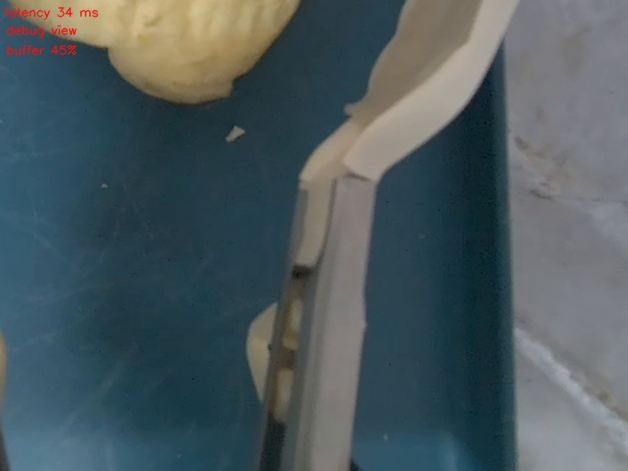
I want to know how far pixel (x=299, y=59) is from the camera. 13.1 cm
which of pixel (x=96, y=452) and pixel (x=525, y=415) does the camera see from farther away Pixel (x=525, y=415)
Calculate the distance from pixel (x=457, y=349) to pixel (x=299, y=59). 7.3 cm
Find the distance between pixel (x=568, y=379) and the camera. 15.6 cm
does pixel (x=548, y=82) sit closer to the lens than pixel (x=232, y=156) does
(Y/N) N
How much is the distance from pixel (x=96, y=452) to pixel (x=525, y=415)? 10.2 cm
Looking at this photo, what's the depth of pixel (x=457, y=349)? 14.3 cm
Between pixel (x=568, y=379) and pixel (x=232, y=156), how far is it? 9.4 cm
